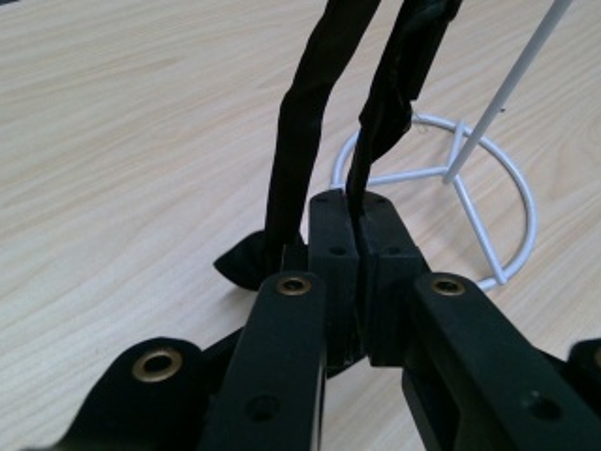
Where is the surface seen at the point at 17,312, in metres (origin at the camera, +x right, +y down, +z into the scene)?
(-0.143, 0.044, 0.212)

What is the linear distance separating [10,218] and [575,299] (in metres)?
0.34

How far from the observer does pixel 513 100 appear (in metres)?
0.32

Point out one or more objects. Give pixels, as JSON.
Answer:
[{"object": "black strap", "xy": [370, 104]}]

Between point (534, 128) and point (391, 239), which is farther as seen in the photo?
point (534, 128)

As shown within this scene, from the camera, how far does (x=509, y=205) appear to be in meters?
0.27

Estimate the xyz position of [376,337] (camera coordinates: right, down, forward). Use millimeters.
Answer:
(16, 24, 86)

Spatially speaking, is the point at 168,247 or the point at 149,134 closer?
the point at 168,247

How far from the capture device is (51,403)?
0.19 m

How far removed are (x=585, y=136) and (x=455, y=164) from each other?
0.551 ft

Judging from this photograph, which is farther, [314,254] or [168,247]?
[168,247]

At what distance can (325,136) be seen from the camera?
0.28m

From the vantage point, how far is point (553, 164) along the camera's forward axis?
293mm

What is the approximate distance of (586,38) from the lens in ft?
1.23

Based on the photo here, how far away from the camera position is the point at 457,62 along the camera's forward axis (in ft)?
1.11

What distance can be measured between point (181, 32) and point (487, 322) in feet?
1.09

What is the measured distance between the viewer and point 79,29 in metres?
0.32

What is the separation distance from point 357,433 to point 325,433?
0.02 m
